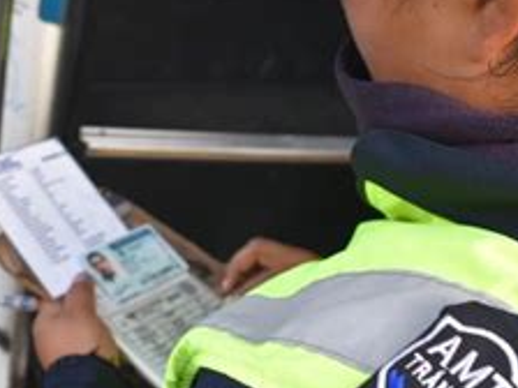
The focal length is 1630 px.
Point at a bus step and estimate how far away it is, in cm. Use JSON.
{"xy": [213, 146], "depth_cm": 311.4}
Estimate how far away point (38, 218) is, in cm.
272.4
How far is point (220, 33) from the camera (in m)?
3.377
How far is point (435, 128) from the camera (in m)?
1.987
